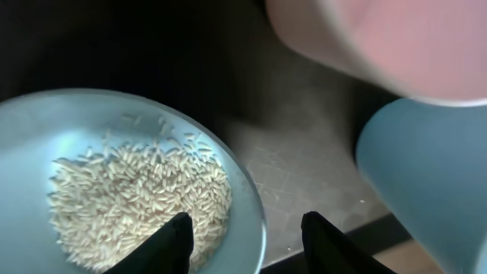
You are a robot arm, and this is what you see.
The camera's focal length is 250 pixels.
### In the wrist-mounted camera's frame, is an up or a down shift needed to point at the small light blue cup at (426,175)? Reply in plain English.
In the camera picture, the jaws need to travel toward the small light blue cup at (426,175) by going up.

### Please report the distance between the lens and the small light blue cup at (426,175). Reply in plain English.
The z-distance from the camera to the small light blue cup at (426,175) is 86 mm.

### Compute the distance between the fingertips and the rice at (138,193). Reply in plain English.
The Euclidean distance from the gripper fingertips to the rice at (138,193) is 59 mm.

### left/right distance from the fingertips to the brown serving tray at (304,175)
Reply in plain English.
The side offset from the fingertips to the brown serving tray at (304,175) works out to 36 mm to the right.

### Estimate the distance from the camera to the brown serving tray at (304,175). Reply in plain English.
From the viewpoint of this photo, the brown serving tray at (304,175) is 146 mm away.

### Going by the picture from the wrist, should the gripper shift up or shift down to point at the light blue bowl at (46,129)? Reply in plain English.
Aiming the end effector at the light blue bowl at (46,129) requires, in the camera image, a move up.

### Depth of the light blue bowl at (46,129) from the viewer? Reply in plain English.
The light blue bowl at (46,129) sits 103 mm from the camera.

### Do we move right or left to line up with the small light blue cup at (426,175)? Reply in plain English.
To line up with the small light blue cup at (426,175), the gripper must shift right.

